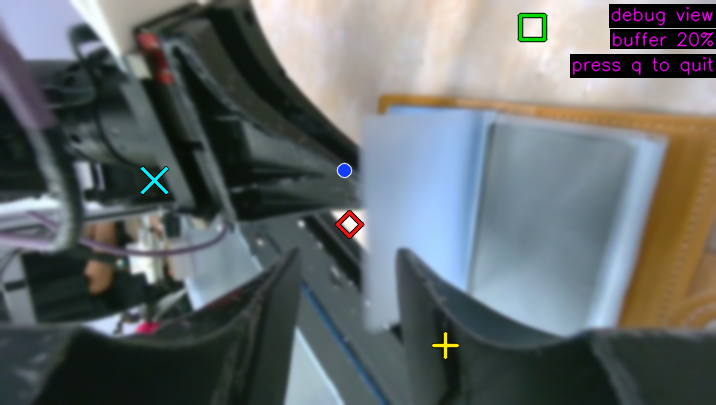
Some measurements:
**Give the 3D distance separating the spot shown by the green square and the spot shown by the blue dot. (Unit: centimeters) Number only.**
10

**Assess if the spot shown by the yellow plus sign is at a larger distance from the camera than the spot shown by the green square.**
no

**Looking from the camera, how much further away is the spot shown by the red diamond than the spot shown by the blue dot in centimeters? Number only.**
9

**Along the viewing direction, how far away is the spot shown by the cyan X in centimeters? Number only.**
40

